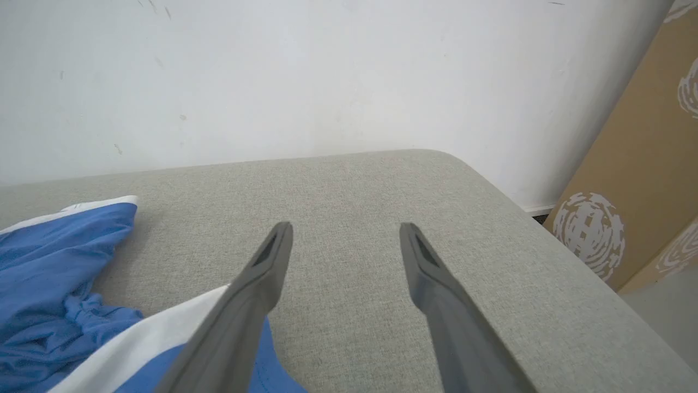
Q1. Based on this photo, what's the distance between the surface at column 172, row 133 and the surface at column 91, row 30? Answer in cm. Answer in JSON.
A1. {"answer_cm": 17}

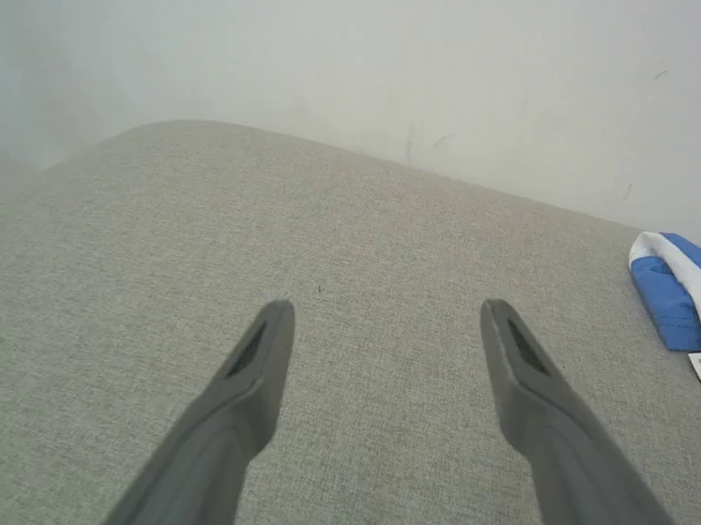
Q2. Based on this photo, what's the distance between the surface at column 60, row 480 and the surface at column 299, row 133? Answer in cm. Answer in JSON.
A2. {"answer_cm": 51}

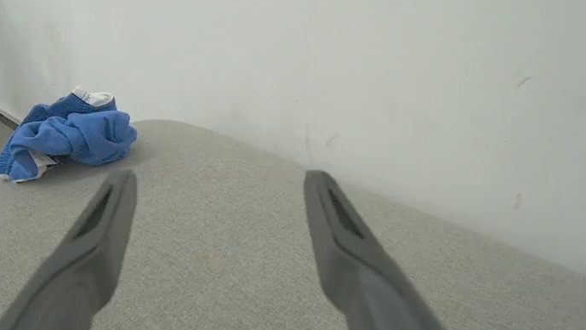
Q3. Based on this photo, what's the distance between the surface at column 230, row 84 and the surface at column 237, row 317? Answer in cm. Answer in JSON.
A3. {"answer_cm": 50}

